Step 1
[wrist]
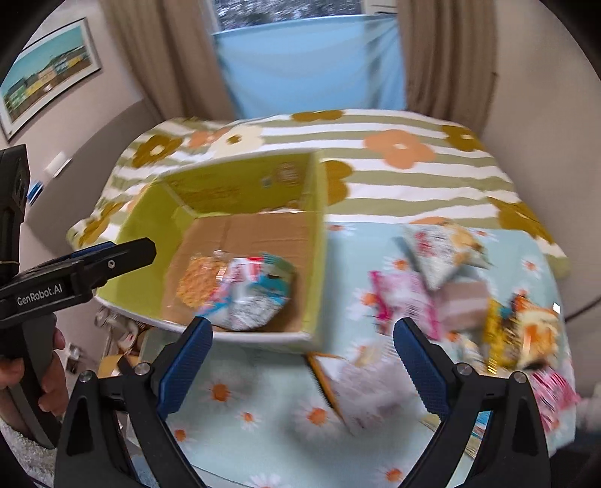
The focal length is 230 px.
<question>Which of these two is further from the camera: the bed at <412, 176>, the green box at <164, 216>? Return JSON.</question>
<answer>{"result": "bed"}</answer>
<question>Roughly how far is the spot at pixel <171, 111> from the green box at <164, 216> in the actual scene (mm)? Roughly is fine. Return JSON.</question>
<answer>{"result_mm": 1291}</answer>
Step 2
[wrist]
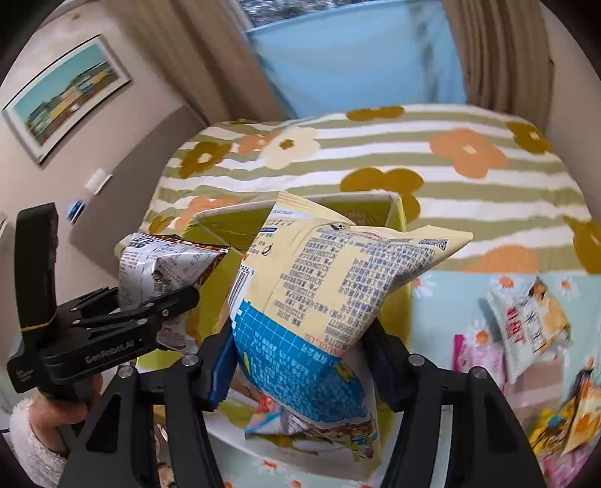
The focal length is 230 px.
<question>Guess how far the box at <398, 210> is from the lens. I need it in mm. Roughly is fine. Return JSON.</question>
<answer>{"result_mm": 190}</answer>
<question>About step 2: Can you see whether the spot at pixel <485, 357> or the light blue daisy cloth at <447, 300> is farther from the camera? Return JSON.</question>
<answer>{"result": "light blue daisy cloth at <447, 300>"}</answer>
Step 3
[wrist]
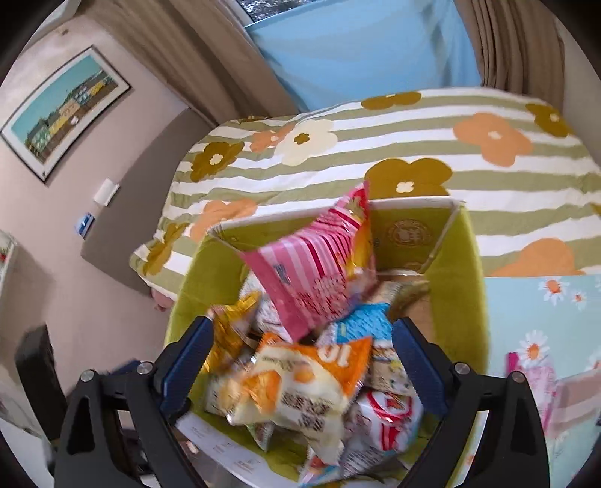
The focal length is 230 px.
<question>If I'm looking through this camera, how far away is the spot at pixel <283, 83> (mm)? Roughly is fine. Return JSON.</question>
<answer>{"result_mm": 1040}</answer>
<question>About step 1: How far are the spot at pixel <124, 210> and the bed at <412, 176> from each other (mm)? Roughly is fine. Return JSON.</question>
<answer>{"result_mm": 1063}</answer>
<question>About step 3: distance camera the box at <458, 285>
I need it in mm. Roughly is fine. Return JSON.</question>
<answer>{"result_mm": 150}</answer>
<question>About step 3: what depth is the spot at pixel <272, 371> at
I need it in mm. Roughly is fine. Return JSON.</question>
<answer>{"result_mm": 162}</answer>
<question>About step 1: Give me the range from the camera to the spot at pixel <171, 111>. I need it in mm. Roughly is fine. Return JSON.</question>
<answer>{"result_mm": 1109}</answer>
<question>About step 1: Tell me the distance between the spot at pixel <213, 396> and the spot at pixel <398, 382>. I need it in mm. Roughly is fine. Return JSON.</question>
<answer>{"result_mm": 224}</answer>
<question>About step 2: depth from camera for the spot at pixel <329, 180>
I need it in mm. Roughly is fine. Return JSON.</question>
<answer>{"result_mm": 712}</answer>
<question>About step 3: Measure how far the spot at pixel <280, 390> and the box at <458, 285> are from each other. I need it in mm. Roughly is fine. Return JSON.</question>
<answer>{"result_mm": 162}</answer>
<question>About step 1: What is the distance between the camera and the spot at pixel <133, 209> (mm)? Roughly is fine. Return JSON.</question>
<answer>{"result_mm": 307}</answer>
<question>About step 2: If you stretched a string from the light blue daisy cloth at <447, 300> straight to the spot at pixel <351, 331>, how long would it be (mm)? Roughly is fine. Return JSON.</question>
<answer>{"result_mm": 242}</answer>
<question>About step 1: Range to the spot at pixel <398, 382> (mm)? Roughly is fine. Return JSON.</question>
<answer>{"result_mm": 173}</answer>
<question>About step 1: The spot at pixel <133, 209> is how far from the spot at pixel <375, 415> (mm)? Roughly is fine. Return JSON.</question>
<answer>{"result_mm": 442}</answer>
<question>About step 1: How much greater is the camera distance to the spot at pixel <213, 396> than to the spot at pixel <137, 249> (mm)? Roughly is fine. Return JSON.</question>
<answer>{"result_mm": 127}</answer>
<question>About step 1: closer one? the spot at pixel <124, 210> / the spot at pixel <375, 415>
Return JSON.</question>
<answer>{"result": "spot at pixel <375, 415>"}</answer>
